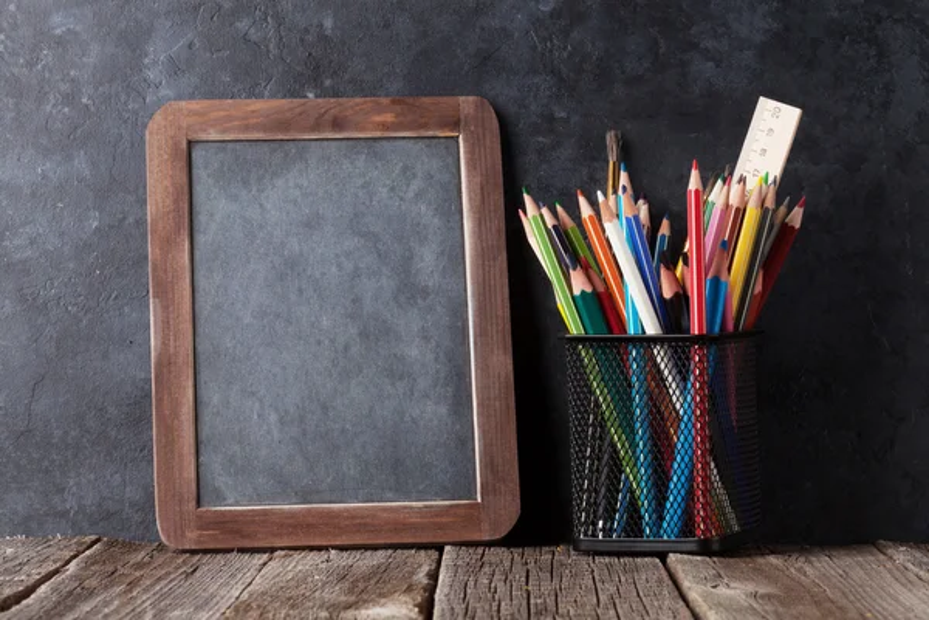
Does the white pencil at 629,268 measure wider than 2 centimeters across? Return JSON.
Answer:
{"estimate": false}
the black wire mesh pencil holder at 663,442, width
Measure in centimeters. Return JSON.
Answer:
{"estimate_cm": 8.5}
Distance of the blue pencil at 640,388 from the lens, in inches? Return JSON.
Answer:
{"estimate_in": 31.3}
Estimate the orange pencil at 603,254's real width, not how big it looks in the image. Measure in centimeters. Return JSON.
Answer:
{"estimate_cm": 0.8}
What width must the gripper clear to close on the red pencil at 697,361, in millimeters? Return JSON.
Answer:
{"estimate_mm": 7}
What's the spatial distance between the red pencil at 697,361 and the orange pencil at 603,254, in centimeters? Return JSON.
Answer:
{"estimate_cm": 6.8}
